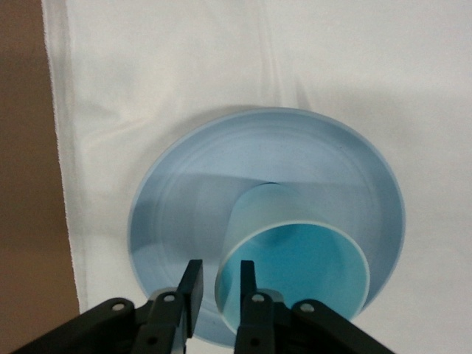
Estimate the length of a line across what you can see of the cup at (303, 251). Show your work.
Physical span ≈ 6.9 cm
Endpoints: (220, 261), (357, 245)
Span in pixels = √((357 - 220)² + (261 - 245)²) = 138 px
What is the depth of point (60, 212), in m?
0.21
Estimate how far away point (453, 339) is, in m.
0.28
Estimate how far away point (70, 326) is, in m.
0.10
